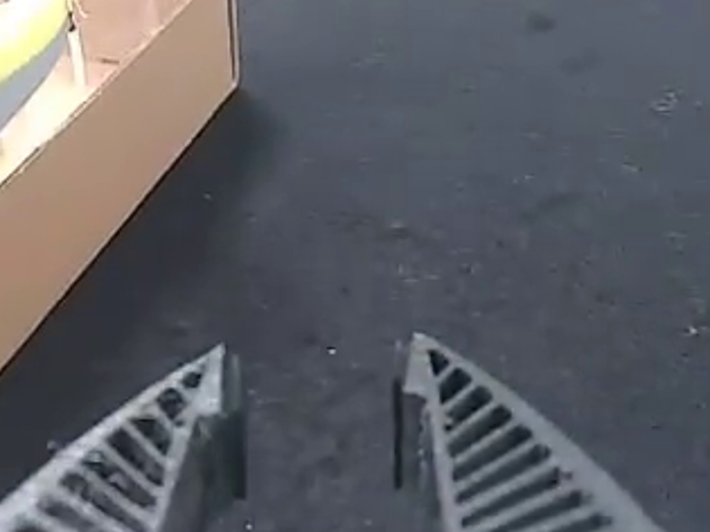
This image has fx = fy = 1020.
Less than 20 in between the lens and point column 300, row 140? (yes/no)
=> Yes
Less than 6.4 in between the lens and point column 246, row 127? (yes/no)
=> No
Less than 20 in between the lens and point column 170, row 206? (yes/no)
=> Yes
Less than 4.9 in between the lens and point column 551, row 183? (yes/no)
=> No
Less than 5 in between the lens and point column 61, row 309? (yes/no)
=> No
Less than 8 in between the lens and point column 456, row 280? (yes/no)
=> No
